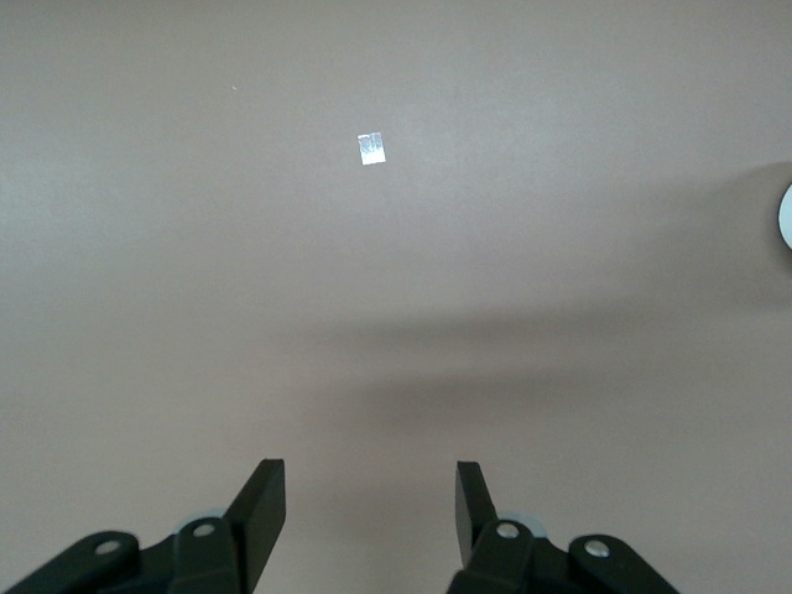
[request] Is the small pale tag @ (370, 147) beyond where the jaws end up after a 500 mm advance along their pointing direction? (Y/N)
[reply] N
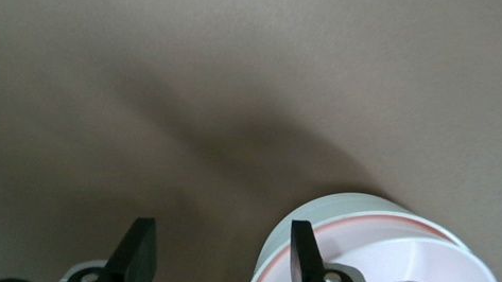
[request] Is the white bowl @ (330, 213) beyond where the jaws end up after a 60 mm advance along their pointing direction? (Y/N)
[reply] N
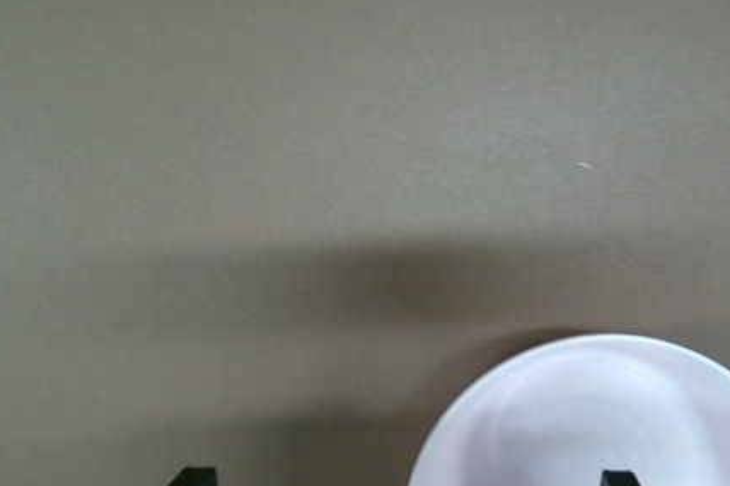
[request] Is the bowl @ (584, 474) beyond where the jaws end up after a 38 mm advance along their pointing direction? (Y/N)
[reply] Y
